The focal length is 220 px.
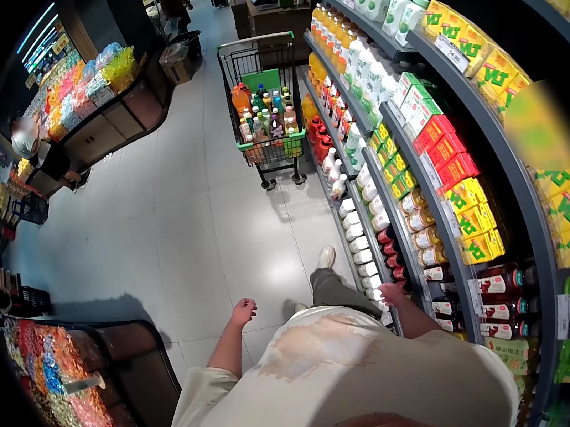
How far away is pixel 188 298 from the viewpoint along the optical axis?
57.68 inches

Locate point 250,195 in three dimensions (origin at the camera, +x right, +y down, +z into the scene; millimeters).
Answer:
(-281, -147, 1762)

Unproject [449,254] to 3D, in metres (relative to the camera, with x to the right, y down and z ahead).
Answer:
(0.426, 0.108, 0.448)

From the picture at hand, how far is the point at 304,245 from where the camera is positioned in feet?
5.089

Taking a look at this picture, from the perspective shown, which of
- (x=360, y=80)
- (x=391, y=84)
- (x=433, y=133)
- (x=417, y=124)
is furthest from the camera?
(x=360, y=80)

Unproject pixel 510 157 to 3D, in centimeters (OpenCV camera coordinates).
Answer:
(37.4, -9.8, 20.9)

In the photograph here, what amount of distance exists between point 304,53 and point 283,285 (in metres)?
2.432

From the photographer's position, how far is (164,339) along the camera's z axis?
1385mm

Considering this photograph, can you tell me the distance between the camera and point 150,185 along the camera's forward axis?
1805mm

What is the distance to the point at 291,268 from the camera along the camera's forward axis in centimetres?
151.8

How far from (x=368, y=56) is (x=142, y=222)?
2.024m

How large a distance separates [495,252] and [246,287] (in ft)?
4.885

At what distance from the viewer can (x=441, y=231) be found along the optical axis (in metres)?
0.472

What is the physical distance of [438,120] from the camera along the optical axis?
0.397 m

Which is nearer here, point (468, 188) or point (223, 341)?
point (468, 188)

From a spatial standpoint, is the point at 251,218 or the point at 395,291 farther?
the point at 251,218

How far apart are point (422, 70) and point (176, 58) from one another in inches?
101.62

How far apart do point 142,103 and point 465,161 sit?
2.452 meters

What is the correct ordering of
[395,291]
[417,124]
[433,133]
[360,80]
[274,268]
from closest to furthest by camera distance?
[433,133]
[417,124]
[395,291]
[360,80]
[274,268]

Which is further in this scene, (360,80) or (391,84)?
(360,80)

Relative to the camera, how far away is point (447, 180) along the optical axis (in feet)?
1.392

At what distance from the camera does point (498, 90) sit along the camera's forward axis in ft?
0.633

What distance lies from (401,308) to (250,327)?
4.022 ft
